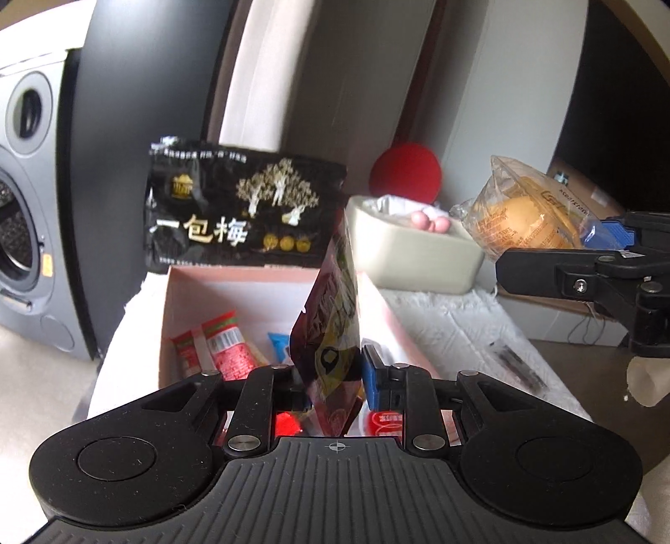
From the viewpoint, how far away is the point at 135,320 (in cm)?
27.2

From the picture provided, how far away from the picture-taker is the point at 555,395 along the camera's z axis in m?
0.32

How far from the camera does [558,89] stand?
78.1 centimetres

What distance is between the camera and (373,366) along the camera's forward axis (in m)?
0.12

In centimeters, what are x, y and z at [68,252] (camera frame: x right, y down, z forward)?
(-62.3, -5.4, 53.0)

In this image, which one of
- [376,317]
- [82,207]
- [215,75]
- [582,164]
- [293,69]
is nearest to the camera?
[376,317]

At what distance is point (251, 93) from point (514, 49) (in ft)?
3.17

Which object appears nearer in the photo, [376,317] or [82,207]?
[376,317]

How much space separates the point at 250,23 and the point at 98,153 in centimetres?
38.2

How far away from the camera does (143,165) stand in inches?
18.33

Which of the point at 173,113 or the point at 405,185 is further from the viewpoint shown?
the point at 405,185

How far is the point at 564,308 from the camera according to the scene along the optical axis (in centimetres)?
136.1

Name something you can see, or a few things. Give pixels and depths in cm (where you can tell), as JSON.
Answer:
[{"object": "open pink box", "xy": [267, 278], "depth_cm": 29.1}, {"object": "bun", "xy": [523, 222]}, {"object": "red disc", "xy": [406, 175], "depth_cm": 72.8}, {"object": "white cloth", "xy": [452, 318], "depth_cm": 42.9}, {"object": "beige tub", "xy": [414, 260], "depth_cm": 43.1}, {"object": "black plum bag", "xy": [243, 218], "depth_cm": 35.2}]

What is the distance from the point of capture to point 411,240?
410mm

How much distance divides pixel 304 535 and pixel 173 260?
0.36 metres

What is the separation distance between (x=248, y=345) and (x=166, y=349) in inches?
3.05

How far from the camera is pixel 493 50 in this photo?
0.74 m

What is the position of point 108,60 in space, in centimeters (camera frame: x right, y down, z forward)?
(-41.4, -39.2, 34.8)
